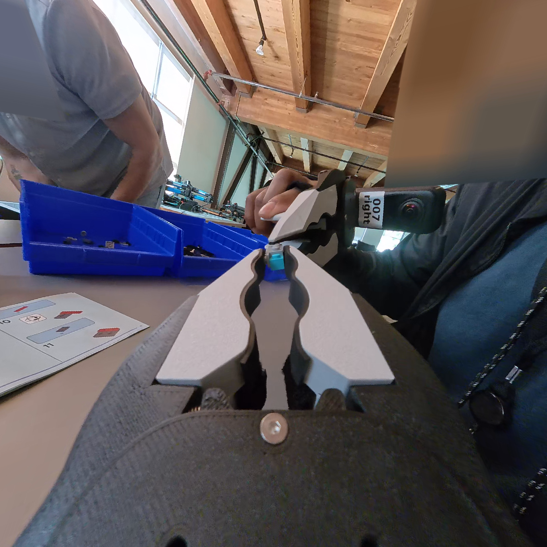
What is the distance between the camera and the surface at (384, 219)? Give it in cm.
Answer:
It's roughly 24.5 cm from the lens.
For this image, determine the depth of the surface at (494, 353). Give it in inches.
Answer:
Its depth is about 8.8 in.
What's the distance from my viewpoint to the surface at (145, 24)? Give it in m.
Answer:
Roughly 2.854 m from the viewpoint.
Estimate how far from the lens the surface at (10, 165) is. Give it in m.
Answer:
0.698 m or so.
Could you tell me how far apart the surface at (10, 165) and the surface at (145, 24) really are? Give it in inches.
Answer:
About 141.4 in, straight-line.
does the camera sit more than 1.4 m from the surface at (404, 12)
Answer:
yes
